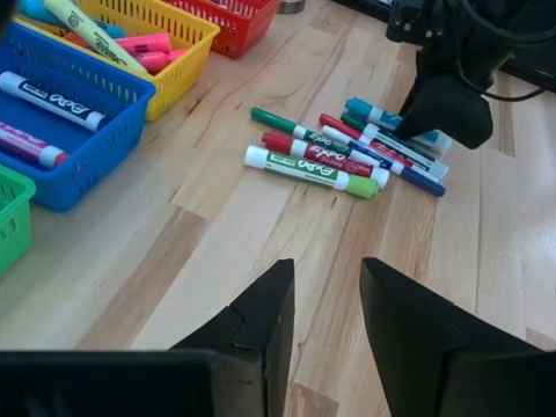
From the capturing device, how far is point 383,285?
85 millimetres

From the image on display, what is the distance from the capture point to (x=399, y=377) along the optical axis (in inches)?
3.04

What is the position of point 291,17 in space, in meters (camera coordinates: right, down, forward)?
(0.019, -0.268, 0.528)

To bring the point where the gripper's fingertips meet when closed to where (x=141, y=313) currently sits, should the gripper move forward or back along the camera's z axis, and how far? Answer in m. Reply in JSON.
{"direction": "forward", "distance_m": 0.134}

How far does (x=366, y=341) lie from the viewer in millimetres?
259

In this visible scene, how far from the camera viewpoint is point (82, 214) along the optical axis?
277 millimetres

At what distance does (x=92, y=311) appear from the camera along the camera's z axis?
23.8 centimetres

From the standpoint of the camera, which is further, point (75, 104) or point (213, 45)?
point (213, 45)

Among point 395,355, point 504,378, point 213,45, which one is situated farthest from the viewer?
point 213,45

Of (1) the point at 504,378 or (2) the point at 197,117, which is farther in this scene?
(2) the point at 197,117

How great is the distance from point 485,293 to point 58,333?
12.32 inches

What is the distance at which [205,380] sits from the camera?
0.118 feet

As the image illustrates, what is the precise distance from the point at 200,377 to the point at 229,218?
266mm

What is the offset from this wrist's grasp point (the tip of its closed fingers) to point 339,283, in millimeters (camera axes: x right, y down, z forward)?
(32, 37, 175)

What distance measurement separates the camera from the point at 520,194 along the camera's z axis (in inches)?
15.39

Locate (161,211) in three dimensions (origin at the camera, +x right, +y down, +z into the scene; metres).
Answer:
(-0.089, 0.002, 0.292)

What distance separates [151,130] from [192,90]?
0.073 m

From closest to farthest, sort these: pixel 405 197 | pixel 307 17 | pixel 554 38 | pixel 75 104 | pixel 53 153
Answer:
1. pixel 554 38
2. pixel 53 153
3. pixel 75 104
4. pixel 405 197
5. pixel 307 17

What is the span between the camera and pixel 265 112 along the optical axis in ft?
1.222

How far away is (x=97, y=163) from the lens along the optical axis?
27.7cm

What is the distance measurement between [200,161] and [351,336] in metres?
0.190

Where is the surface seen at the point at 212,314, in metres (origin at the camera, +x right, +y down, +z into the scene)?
(-0.043, 0.070, 0.250)

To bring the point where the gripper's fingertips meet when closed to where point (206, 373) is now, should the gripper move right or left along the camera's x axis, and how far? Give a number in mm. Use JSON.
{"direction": "left", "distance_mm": 22}

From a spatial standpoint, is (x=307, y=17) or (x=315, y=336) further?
(x=307, y=17)

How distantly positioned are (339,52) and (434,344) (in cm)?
49.5

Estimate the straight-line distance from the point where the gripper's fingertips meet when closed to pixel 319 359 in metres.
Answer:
0.158

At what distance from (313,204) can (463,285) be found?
5.63 inches
